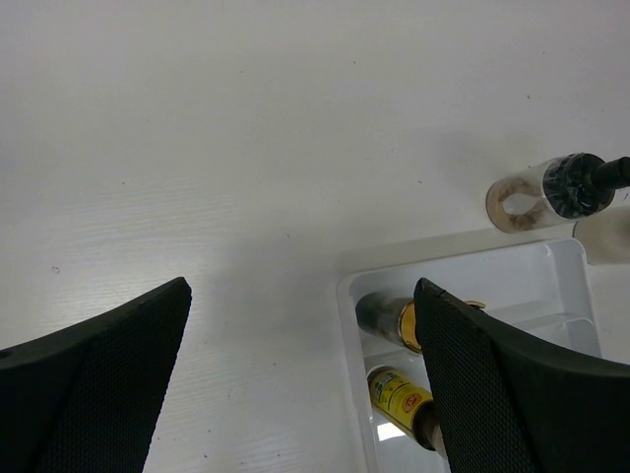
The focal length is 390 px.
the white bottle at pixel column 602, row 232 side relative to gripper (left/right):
right
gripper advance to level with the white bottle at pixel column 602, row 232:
19.7 centimeters
